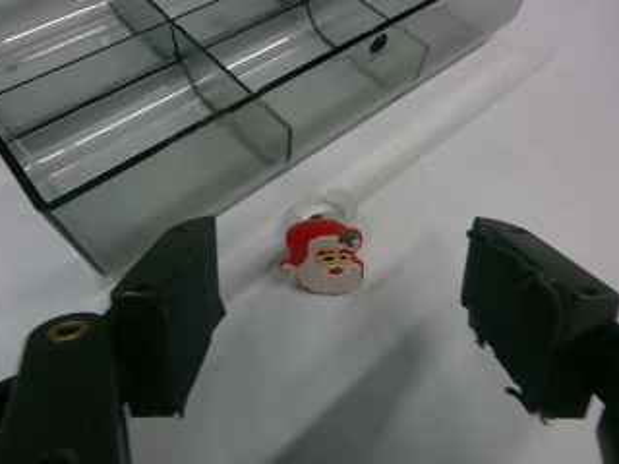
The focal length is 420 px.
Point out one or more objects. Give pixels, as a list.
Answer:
- small Santa-face ring [325,254]
- smoky clear compartment box [186,107]

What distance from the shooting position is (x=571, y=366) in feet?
0.22

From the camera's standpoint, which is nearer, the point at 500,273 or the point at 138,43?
the point at 500,273

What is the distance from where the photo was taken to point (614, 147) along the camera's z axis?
158 mm

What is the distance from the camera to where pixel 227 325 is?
0.12 metres

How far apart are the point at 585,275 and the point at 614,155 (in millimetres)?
116

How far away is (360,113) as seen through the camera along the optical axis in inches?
5.62

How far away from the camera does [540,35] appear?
0.615 feet

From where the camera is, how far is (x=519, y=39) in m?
0.18

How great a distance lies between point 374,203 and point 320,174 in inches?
0.82

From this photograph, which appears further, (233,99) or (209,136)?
(233,99)

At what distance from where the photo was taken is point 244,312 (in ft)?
0.39

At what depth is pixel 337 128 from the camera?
0.14 metres

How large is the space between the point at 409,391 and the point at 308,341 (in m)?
0.03

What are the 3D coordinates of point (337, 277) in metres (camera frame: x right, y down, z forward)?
(0.008, 0.012, 0.115)

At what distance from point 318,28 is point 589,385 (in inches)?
6.22

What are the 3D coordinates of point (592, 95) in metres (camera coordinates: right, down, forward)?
(0.115, -0.055, 0.171)

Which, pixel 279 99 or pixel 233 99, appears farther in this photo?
pixel 233 99
